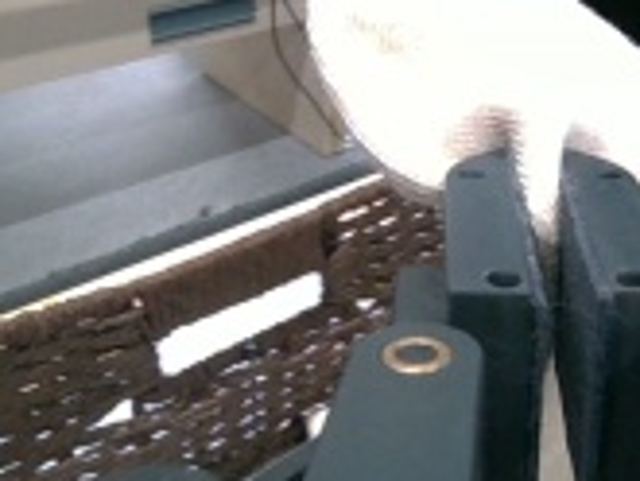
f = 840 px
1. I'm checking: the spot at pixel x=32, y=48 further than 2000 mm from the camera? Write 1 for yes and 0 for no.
0
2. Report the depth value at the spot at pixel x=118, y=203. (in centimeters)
176.0
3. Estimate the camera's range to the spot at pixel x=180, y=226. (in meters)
1.681
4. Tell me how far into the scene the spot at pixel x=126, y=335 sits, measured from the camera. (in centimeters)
33.1
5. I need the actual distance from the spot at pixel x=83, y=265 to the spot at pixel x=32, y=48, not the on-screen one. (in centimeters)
39.1
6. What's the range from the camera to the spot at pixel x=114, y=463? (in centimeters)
34.8
